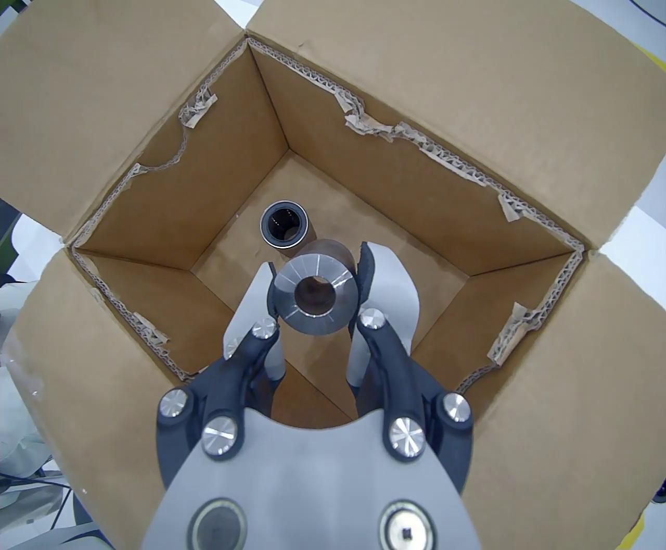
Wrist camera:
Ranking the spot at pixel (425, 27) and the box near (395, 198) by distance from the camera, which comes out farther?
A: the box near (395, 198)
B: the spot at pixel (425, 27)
A
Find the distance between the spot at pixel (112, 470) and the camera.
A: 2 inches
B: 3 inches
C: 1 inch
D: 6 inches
D
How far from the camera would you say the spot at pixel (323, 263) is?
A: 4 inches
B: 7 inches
A
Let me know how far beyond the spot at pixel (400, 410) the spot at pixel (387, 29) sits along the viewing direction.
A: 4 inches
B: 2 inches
A
